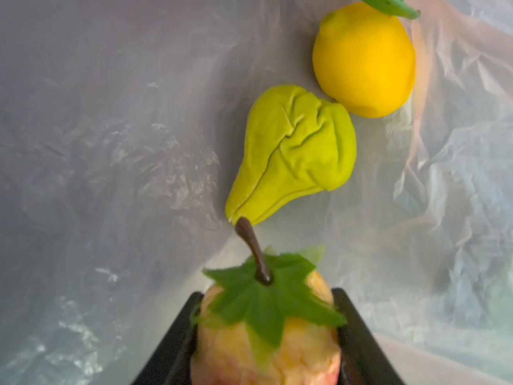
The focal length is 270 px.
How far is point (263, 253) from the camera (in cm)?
9.5
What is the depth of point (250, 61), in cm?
17.3
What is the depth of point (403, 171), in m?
0.187
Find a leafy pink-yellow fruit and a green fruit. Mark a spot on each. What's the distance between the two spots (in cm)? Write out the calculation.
Leafy pink-yellow fruit: pixel (265, 349), depth ≈ 6.7 cm
Green fruit: pixel (293, 148), depth ≈ 13.6 cm
Gap across the image ≈ 5.3 cm
Depth gap = 13.6 - 6.7 = 6.9 cm
Straight-line distance = √(gap across the image² + depth gap²) = √(5.3² + 6.9²) = 8.7 cm
